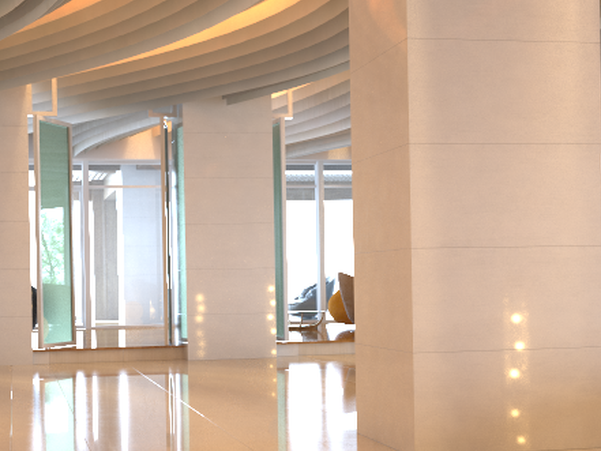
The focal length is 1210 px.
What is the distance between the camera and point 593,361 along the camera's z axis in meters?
7.46

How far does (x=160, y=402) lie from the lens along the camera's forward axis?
1074 centimetres

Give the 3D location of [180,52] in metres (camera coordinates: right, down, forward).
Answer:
(-1.49, -2.14, 15.10)

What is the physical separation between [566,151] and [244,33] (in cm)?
714

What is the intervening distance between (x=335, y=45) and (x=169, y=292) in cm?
574

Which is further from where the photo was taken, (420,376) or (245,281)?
(245,281)

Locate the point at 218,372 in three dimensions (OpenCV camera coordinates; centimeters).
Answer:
(-97, 174, 1419)

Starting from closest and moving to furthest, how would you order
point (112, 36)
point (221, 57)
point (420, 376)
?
point (420, 376), point (112, 36), point (221, 57)

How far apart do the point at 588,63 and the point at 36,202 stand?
10.4 meters

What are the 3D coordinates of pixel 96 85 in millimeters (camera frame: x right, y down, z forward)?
(-2827, -1932, 16779)

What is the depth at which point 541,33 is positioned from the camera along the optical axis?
7.48 meters

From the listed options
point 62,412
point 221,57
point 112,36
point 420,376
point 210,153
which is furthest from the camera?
point 210,153

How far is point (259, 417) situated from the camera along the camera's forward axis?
30.9ft

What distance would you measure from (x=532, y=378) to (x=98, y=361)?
1011cm

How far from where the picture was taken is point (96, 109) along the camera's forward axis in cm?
1749

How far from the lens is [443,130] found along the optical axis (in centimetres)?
730

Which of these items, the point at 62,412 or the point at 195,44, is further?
the point at 195,44

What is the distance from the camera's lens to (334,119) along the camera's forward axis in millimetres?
19389

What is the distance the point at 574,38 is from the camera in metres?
7.53

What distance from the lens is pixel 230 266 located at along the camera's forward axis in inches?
657

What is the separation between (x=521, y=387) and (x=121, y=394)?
5.29 meters

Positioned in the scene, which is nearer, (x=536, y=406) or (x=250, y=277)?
(x=536, y=406)

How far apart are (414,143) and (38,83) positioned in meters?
11.2
